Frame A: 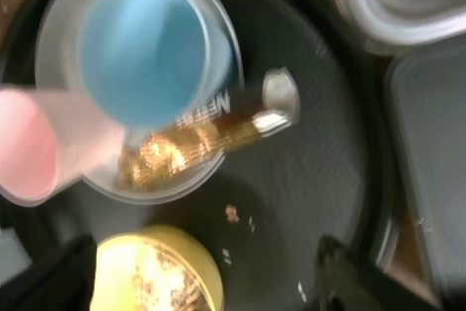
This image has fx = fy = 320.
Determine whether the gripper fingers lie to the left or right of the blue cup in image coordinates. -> right
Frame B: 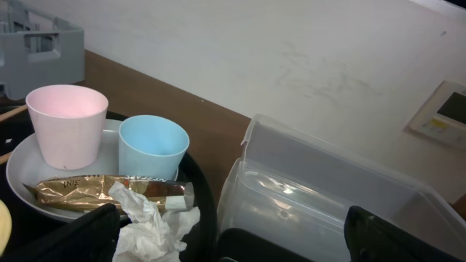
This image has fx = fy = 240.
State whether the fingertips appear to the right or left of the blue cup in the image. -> right
